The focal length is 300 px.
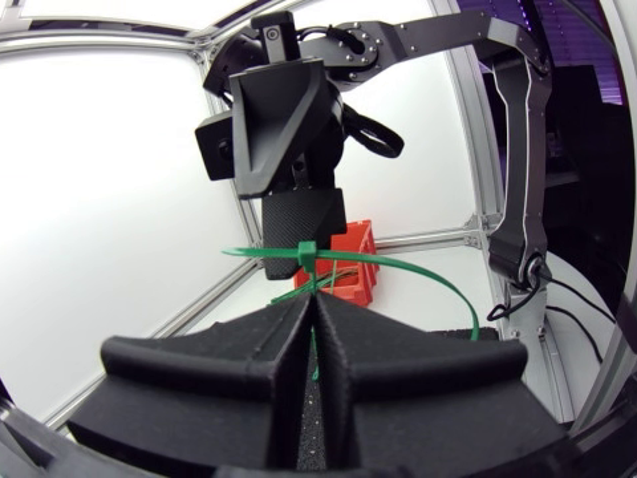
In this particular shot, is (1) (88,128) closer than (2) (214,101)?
Yes

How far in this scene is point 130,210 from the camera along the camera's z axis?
61.7 cm

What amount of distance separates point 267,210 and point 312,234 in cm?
2.9

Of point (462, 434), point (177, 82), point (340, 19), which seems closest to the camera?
point (462, 434)

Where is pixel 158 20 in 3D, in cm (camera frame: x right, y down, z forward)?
(-41.6, -55.8, 54.4)

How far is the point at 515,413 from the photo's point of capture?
0.104 feet

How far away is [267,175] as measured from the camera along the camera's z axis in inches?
4.72

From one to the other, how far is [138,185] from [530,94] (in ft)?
2.615

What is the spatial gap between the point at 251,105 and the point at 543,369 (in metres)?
0.449

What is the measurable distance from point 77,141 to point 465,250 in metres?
0.963

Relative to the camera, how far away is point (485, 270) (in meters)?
0.589

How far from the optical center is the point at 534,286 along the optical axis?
326 millimetres

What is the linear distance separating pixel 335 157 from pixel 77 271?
0.609 meters

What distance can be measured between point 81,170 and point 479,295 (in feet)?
2.844

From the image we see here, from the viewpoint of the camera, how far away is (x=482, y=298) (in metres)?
0.510

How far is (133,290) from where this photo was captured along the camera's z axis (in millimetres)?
606

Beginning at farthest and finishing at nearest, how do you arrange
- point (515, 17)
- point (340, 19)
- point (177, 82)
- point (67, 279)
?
point (515, 17)
point (177, 82)
point (340, 19)
point (67, 279)

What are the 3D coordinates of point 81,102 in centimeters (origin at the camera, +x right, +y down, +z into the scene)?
(-54.5, -30.0, 47.7)

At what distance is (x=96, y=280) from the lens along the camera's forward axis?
520mm

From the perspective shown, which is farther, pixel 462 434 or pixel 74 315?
pixel 74 315

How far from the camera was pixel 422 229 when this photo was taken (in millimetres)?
798

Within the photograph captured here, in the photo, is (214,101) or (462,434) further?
(214,101)

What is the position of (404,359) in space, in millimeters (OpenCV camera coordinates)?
(13, 18, 41)
